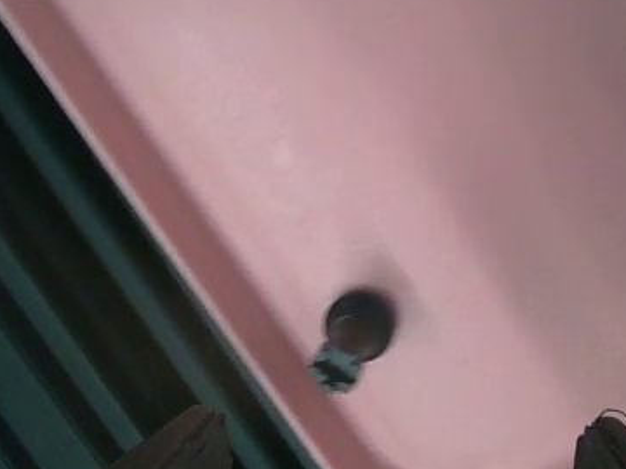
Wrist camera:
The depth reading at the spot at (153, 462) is 7.7 cm.
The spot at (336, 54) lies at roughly 15.6 cm from the camera.
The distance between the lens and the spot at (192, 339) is 21.0 cm.
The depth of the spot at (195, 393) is 21.3 cm.
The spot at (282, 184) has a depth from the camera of 16.9 cm.
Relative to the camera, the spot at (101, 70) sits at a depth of 17.3 cm.
